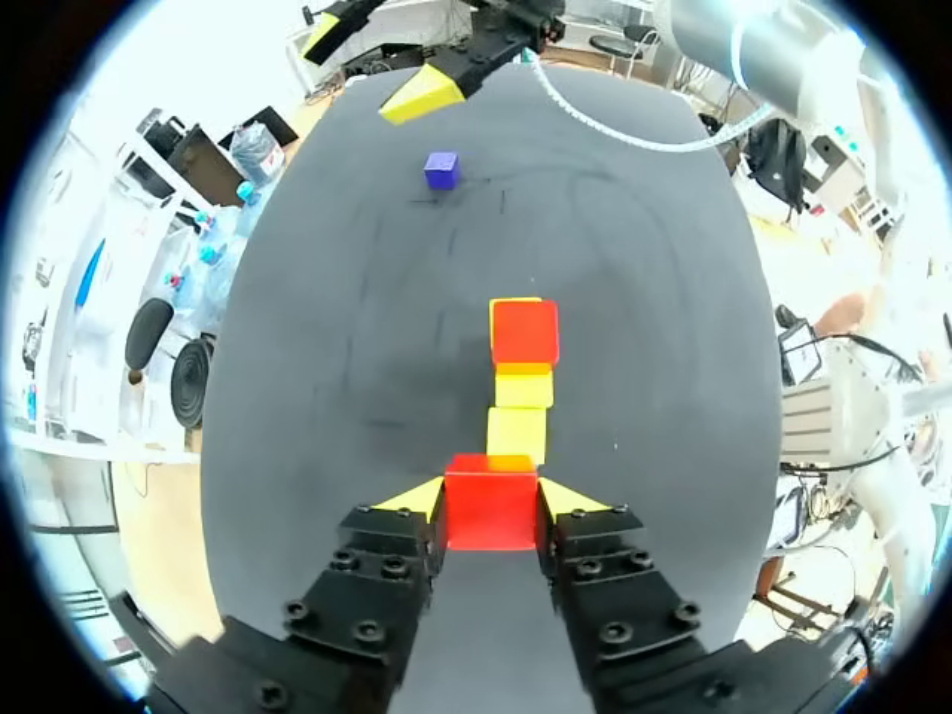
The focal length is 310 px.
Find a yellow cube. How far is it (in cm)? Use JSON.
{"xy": [516, 430], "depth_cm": 16.3}
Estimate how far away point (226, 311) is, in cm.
28.9
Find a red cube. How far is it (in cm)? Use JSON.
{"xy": [524, 326], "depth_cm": 14.4}
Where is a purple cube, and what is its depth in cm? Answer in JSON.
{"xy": [441, 170], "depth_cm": 27.9}
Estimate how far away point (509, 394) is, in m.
0.167
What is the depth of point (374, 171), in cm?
32.3
